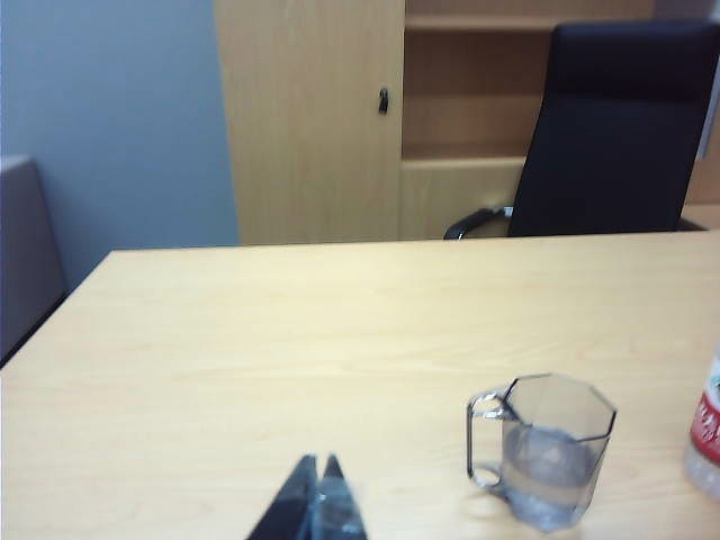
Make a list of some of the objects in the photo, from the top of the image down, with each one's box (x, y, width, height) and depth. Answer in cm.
- wooden cabinet: [215, 0, 442, 244]; 146.5 cm
- black office chair: [444, 21, 276, 219]; 137.8 cm
- gray sofa: [0, 156, 66, 210]; 177.3 cm
- clear glass mug: [466, 374, 150, 158]; 43.4 cm

